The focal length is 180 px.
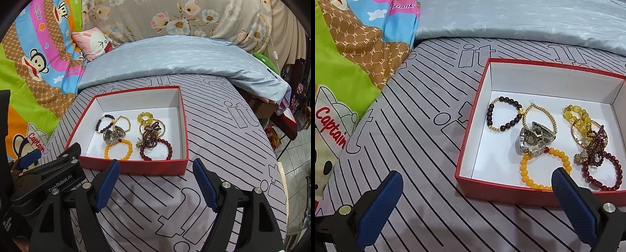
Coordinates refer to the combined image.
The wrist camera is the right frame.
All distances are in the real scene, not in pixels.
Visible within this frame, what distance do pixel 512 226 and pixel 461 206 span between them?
0.201 feet

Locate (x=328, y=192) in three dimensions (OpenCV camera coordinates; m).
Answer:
(-0.217, 0.106, 0.207)

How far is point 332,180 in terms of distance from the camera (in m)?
0.22

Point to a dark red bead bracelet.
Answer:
(602, 172)

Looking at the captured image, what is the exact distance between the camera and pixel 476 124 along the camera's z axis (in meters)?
0.21

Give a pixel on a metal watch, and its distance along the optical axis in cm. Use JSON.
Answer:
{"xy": [532, 139], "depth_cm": 21.6}

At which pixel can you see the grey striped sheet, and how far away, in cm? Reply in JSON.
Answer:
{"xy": [427, 221], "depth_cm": 18.6}

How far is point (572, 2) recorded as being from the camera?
1.858 feet

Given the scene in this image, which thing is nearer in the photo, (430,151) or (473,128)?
(473,128)

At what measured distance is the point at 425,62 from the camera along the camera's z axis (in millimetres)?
391

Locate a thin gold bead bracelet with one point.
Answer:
(549,114)

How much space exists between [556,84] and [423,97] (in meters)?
0.22

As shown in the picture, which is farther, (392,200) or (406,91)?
(406,91)

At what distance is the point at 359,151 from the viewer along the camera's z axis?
0.829ft

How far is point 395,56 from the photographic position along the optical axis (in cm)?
41.8

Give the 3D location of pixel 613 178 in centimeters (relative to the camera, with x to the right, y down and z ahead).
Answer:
(18.8, 7.3, 18.1)

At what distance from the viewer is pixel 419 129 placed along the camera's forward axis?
26.8cm

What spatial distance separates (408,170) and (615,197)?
24.4 centimetres

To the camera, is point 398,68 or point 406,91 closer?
point 406,91

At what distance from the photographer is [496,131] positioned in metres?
0.25

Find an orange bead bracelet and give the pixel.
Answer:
[544,167]

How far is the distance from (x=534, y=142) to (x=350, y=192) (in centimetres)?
26.1

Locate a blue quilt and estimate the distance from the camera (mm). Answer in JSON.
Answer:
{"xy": [535, 12], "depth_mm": 467}
